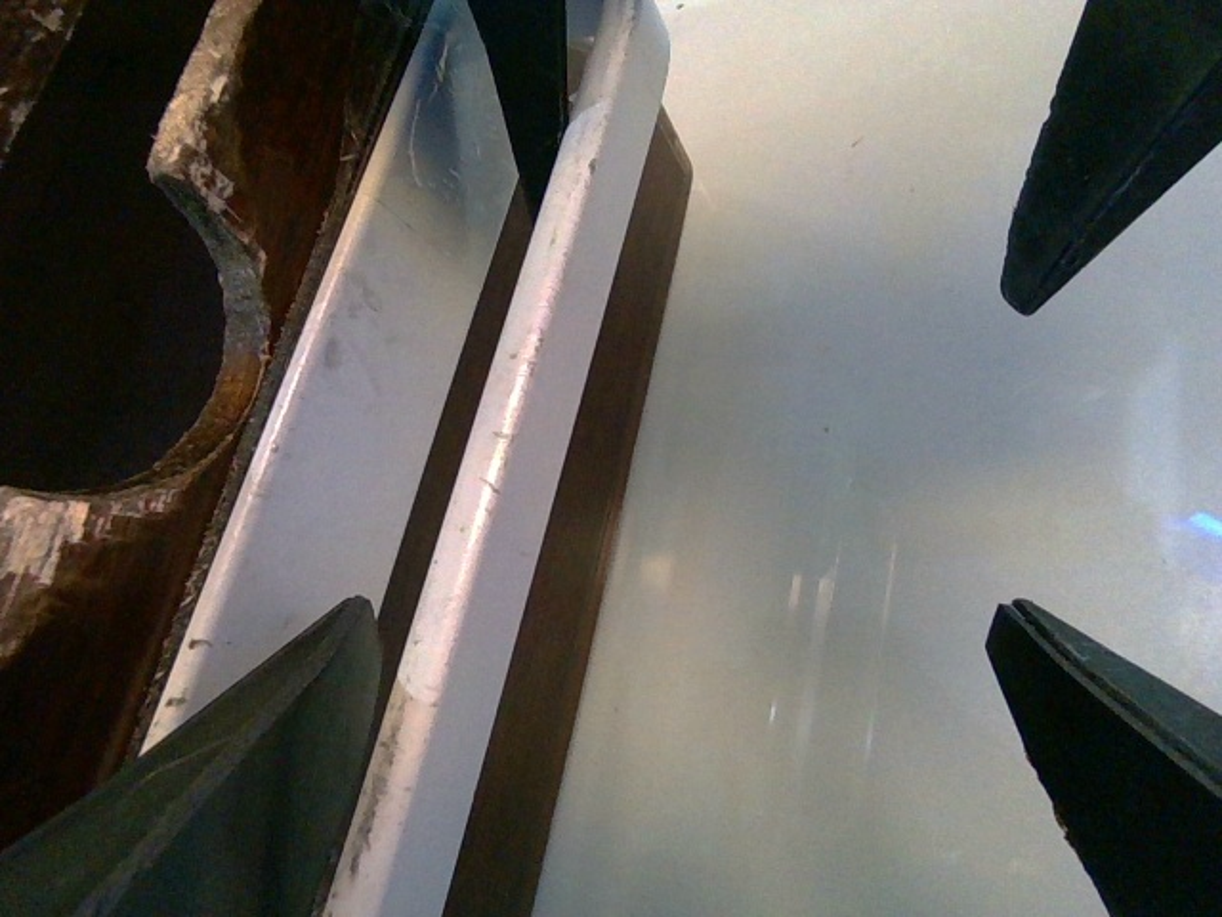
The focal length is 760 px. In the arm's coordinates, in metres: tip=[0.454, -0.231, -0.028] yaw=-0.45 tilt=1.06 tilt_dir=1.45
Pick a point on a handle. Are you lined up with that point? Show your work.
Handle: pixel (514, 423)
Spot straight below the gripper: (883, 743)
Gap right in the image ≈ -0.014 m
Gap up in the image ≈ 0.024 m
Image right, in the arm's axes = (cos(yaw), sin(yaw)) = (cos(-0.45), sin(-0.45)) = (0.900, -0.435)
Image up, in the arm's axes = (-sin(yaw), cos(yaw)) = (0.435, 0.900)
Move = gap right · image right + gap up · image up = -0.014 · (0.900, -0.435) + 0.024 · (0.435, 0.900) = (-0.002, 0.028) m
Target = tip + move = (0.454, -0.231) + (-0.002, 0.028) = (0.452, -0.203) m
Length of the move = √((-0.002)² + 0.028²) = 0.028 m
Lined up (within 0.02 m)? 0.028 ≥ 0.02, so no
